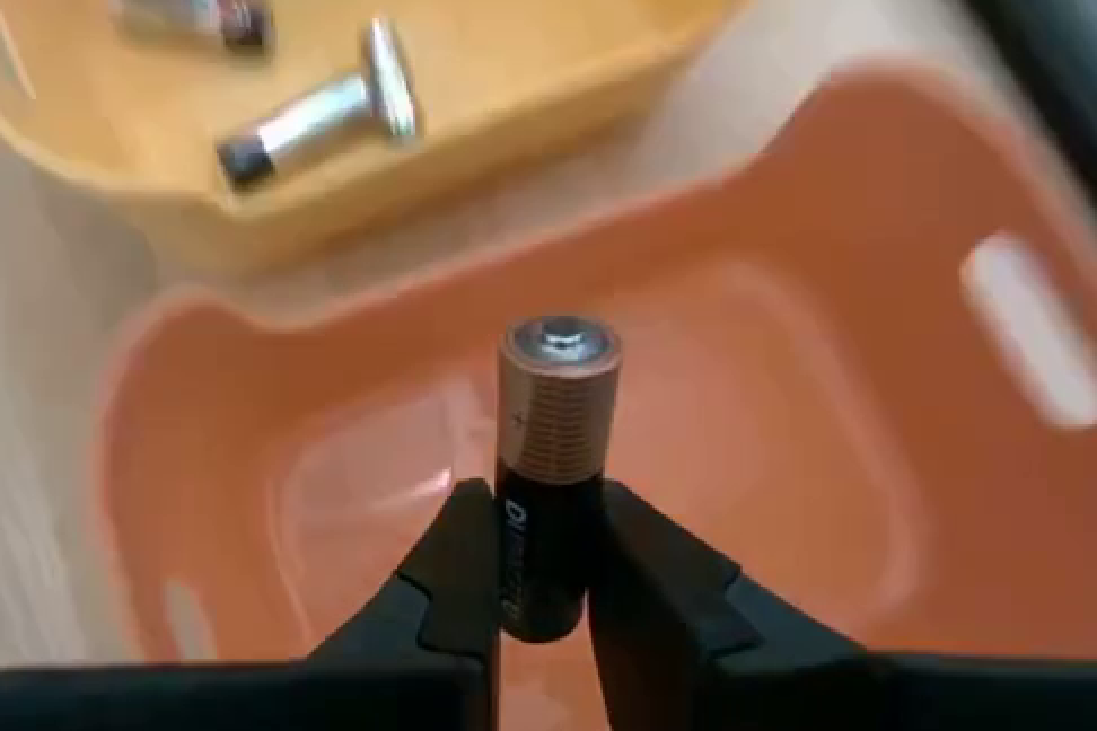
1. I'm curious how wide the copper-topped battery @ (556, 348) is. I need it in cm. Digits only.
1.3
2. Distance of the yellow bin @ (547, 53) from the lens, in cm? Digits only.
23.8
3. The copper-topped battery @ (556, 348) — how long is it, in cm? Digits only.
1.9
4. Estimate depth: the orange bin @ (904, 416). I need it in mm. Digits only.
203
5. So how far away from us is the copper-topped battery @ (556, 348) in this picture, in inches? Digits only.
3.2
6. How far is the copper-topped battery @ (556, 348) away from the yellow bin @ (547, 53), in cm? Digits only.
18.8
